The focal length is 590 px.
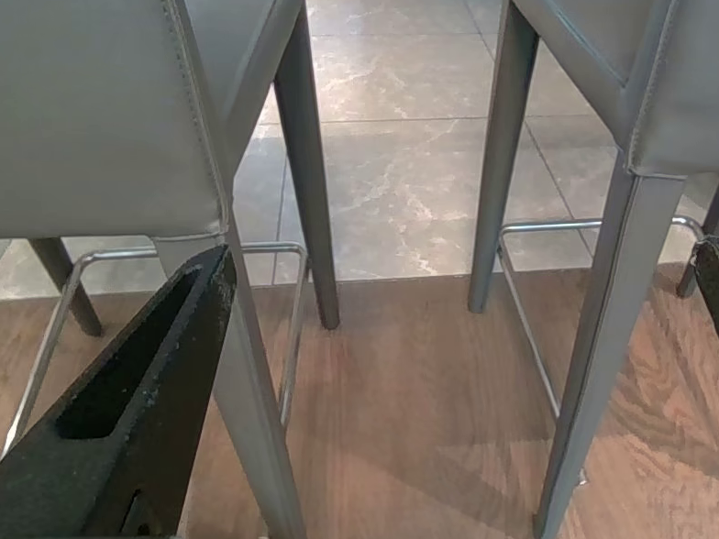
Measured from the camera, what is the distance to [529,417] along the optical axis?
87.4cm

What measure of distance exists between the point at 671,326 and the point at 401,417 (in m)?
0.514

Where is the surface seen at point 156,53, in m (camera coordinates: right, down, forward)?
(-0.090, -0.097, 0.276)

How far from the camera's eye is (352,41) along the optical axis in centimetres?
198.4

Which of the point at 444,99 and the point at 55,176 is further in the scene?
the point at 444,99

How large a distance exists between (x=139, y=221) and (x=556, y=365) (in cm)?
77.4

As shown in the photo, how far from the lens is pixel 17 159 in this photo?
31.2 cm

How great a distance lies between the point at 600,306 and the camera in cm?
46.6

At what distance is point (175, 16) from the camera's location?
27.4cm

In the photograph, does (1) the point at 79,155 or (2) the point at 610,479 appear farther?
(2) the point at 610,479

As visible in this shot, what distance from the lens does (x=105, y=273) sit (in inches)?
45.97

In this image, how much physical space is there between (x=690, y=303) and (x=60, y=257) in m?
1.064

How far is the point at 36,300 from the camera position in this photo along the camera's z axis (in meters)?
1.122

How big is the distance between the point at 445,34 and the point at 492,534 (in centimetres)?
171.6

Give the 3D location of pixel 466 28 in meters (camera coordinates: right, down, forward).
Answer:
(0.384, -0.851, 2.046)

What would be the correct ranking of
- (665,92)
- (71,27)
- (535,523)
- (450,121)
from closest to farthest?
(71,27) < (665,92) < (535,523) < (450,121)

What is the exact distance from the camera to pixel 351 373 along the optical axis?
95.7 centimetres

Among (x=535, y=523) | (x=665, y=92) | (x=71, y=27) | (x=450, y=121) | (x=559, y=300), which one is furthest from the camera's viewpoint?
(x=450, y=121)

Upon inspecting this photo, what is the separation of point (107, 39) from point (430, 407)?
29.05 inches

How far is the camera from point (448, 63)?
182.9 centimetres

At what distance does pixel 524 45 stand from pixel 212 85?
18.77 inches

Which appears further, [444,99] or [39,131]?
[444,99]

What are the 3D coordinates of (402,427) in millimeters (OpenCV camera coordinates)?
(67, 237, 877)
